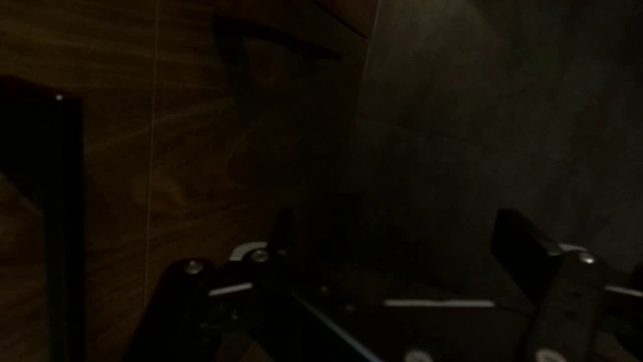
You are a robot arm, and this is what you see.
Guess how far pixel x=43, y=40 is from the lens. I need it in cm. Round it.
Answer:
15 cm or so.
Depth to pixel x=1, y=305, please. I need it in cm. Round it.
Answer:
Depth: 16 cm.
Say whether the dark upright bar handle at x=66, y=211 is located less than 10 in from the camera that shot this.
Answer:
Yes
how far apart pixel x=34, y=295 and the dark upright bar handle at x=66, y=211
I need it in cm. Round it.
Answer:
I get 6 cm.
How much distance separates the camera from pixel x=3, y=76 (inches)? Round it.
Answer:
Roughly 5 in from the viewpoint.
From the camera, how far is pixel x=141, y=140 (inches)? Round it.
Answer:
8 in or so.
